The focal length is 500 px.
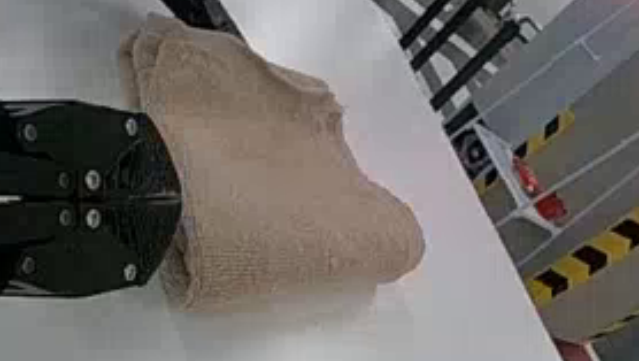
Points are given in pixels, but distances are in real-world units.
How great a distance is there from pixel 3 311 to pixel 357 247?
185 millimetres

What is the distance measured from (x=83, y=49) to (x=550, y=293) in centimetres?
218.0

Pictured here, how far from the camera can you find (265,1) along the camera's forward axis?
1.981 feet

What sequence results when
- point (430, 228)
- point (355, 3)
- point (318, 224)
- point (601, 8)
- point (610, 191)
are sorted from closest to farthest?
1. point (318, 224)
2. point (430, 228)
3. point (355, 3)
4. point (610, 191)
5. point (601, 8)

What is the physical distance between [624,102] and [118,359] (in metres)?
2.37

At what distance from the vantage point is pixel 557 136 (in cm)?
228.7

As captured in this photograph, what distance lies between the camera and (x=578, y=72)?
7.472ft

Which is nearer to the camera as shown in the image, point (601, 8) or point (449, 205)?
point (449, 205)

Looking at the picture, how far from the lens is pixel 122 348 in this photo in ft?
0.73

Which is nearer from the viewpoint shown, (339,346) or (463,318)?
(339,346)

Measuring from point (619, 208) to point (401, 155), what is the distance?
5.811 ft

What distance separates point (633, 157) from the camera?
195.8 centimetres

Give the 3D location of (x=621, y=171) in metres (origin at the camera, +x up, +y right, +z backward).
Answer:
(0.038, 1.233, -1.962)

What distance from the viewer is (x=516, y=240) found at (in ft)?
7.25

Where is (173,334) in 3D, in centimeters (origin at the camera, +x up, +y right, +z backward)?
(-7.4, -7.0, -24.1)

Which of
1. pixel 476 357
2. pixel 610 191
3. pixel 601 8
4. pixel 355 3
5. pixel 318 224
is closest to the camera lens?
pixel 318 224

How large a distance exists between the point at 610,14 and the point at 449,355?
2430 mm

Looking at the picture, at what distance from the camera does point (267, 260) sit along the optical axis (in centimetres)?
27.3

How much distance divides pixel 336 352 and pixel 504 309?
0.24 metres

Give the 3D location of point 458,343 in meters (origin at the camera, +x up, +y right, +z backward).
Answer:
(-0.129, 0.110, -0.385)

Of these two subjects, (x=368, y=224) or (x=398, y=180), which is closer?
(x=368, y=224)

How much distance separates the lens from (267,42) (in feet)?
1.75

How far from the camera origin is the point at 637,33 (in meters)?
2.12
